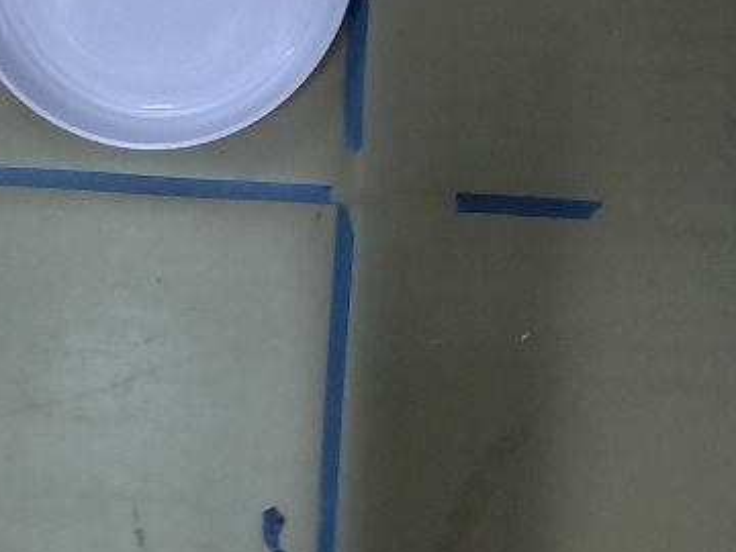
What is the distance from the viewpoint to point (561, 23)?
19.11 inches

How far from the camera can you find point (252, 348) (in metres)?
0.503

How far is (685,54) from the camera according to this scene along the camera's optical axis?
49.2cm

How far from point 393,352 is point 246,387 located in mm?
81

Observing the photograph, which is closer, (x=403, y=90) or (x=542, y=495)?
(x=403, y=90)

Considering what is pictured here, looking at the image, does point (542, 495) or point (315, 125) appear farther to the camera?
point (542, 495)

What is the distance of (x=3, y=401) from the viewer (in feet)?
1.641

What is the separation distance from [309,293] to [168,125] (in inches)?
4.50

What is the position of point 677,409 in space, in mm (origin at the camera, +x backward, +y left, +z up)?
(-521, -162, -70)

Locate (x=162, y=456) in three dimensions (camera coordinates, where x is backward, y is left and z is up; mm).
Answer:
(-510, 112, -98)

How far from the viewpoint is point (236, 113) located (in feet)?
1.535

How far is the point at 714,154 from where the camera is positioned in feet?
1.642

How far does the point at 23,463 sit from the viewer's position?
0.506 metres

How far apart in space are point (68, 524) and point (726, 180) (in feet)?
1.292

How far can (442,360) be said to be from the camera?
20.07 inches

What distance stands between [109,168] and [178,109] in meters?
0.049

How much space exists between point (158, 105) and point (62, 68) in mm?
53

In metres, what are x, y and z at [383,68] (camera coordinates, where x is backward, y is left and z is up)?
(-0.483, -0.008, 0.106)

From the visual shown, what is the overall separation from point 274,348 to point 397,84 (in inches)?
6.00

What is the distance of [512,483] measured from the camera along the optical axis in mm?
523
